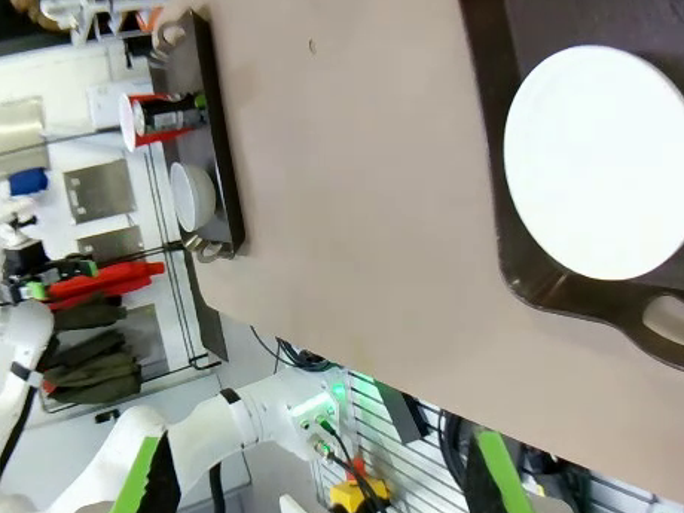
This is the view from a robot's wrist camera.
**What's the range from the camera to the surface at (216, 347)? A rough figure will do.**
4852 millimetres.

**What's the range from the camera to the surface at (348, 226)? A rough figure will do.**
544 millimetres.

**What's the range from the camera to the surface at (378, 388)? A rough figure will do.**
813 millimetres.

**What's the range from the camera to the surface at (177, 45)? A rough figure will do.**
834 millimetres.

**What's the range from the camera to the surface at (179, 286)? A rough figure will do.**
4697 millimetres.

**What's the range from the camera to the surface at (397, 15)? A rough figure will do.**
408 millimetres.

